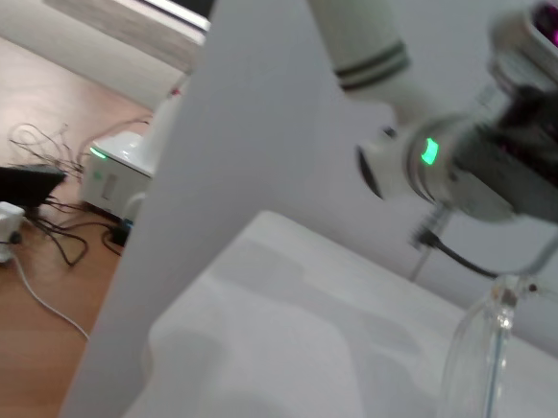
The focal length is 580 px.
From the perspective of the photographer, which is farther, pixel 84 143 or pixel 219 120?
pixel 84 143

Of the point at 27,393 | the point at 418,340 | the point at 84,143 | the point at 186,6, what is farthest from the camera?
the point at 186,6

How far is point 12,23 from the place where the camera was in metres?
3.02

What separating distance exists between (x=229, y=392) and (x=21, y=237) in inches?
54.95

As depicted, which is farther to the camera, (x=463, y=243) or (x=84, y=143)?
(x=84, y=143)

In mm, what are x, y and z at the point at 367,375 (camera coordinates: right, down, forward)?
(79, 148, 516)

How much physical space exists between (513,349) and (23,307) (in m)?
1.13

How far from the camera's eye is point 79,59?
3.10 meters

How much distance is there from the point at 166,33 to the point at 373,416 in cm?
323.0

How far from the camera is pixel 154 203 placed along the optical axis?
827 mm

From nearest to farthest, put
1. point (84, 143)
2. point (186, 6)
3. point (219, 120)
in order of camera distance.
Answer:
point (219, 120), point (84, 143), point (186, 6)

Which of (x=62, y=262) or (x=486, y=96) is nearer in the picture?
(x=486, y=96)

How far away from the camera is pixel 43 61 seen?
2.96m

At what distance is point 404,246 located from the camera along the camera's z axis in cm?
77.1

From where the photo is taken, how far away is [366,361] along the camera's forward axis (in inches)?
21.15

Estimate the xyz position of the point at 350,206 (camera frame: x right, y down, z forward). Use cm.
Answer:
(9.5, -0.3, 77.0)

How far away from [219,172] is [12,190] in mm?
1126

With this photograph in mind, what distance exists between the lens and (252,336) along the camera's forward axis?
48.5 centimetres

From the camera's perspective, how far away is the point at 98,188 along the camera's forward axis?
187.7 centimetres

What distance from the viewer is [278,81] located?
74.2 centimetres

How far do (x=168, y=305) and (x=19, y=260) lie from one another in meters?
0.85

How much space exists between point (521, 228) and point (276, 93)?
1.172 ft

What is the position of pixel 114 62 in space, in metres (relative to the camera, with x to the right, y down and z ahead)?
(-0.871, -0.778, 3.134)
